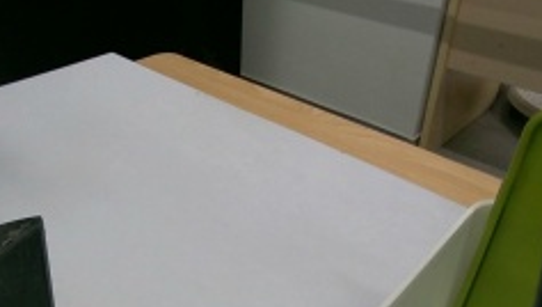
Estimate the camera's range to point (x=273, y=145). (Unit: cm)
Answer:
I'd say 50.2 cm.
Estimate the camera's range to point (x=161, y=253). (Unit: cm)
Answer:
I'd say 36.2 cm.
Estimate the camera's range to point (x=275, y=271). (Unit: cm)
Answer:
I'd say 34.8 cm.
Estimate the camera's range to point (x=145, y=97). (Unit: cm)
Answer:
I'd say 59.6 cm.
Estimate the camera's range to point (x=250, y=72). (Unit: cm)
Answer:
I'd say 192.4 cm.
